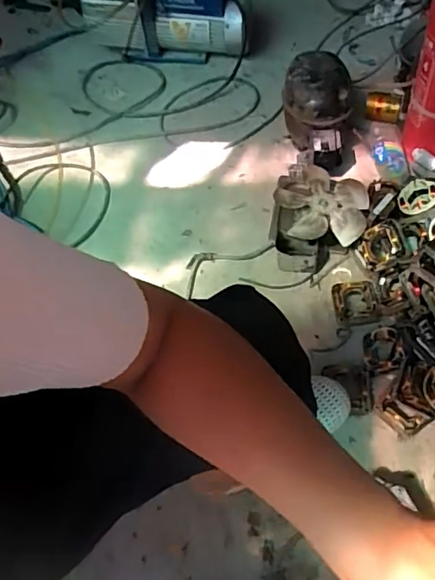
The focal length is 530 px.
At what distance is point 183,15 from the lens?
120.8cm

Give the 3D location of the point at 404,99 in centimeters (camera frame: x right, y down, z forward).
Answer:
(41.5, -42.1, 109.1)

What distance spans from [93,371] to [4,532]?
0.245 meters

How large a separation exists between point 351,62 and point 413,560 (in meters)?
1.277

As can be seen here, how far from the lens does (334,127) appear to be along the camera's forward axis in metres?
1.034

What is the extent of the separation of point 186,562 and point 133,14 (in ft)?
3.589

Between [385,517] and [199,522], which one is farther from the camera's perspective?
[199,522]

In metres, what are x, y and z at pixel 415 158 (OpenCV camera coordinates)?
(0.425, -0.282, 1.061)

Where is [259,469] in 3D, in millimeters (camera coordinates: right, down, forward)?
(30, 109, 337)

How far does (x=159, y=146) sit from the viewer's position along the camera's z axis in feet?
3.856

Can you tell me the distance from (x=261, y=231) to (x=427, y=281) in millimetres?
348

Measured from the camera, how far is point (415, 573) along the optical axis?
10.82 inches

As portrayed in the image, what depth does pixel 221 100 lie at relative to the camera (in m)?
1.247

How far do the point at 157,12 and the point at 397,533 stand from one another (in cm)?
122.7

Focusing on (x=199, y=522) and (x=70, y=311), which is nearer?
(x=70, y=311)

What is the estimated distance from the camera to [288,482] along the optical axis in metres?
0.324

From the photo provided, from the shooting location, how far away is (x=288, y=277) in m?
1.005

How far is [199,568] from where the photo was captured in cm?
80.2

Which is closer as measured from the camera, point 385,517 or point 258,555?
point 385,517

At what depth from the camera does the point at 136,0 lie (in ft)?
3.807

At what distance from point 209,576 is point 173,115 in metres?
0.919
